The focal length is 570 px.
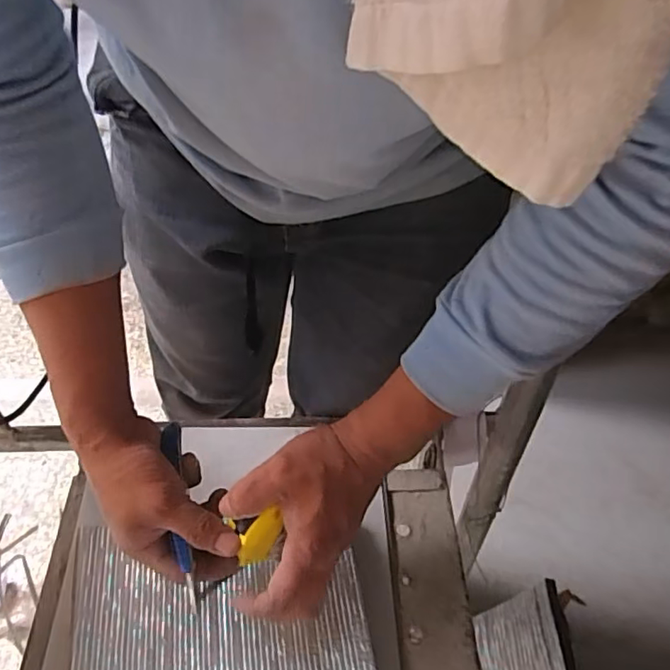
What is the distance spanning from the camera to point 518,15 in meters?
0.151

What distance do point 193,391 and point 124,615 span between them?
280mm

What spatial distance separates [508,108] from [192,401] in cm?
55.7

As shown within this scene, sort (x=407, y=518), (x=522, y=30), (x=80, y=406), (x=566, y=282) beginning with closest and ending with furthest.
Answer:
(x=522, y=30), (x=566, y=282), (x=80, y=406), (x=407, y=518)

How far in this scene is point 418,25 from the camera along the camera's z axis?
16.8 cm

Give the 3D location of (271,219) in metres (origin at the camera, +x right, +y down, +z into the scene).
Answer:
(-0.053, -0.086, 0.457)

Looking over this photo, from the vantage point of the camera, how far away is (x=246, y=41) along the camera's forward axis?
9.61 inches

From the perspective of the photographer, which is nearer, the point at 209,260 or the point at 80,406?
the point at 80,406

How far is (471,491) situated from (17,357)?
1179mm

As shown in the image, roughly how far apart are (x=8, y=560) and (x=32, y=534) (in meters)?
0.071

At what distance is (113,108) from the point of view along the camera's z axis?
1.516 ft

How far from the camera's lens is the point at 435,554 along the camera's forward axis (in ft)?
1.730

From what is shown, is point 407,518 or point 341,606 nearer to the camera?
point 341,606

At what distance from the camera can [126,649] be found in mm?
424

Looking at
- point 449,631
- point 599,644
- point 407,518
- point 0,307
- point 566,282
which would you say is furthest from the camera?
point 0,307

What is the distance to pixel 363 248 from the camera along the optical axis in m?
0.503

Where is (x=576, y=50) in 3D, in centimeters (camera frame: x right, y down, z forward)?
(6.2, -7.3, 17.6)

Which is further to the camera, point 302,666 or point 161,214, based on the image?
point 161,214

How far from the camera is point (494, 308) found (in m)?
0.350

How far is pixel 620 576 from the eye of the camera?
1009 mm

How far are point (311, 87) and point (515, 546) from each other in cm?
97.5

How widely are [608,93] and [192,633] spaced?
457mm

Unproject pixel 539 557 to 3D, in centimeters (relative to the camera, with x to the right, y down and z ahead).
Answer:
(35.1, 39.7, 100.4)
